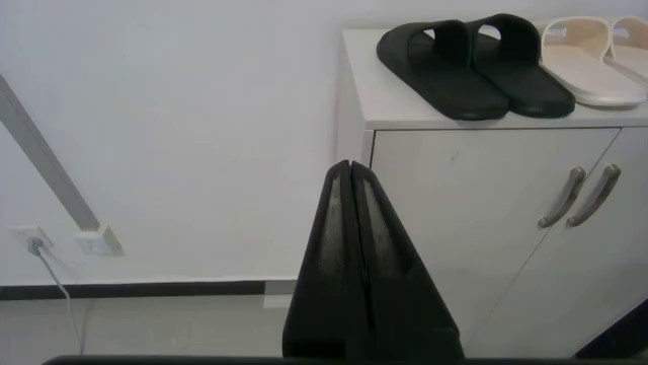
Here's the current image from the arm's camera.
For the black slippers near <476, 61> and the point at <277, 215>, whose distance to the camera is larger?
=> The point at <277, 215>
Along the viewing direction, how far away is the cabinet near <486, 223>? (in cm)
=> Roughly 32.1 centimetres
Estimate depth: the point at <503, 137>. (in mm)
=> Roughly 254 millimetres
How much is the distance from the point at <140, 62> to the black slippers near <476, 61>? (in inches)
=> Roughly 15.6 inches
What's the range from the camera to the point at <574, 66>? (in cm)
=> Roughly 29.2 centimetres
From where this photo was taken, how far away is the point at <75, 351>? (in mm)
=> Roughly 681 millimetres
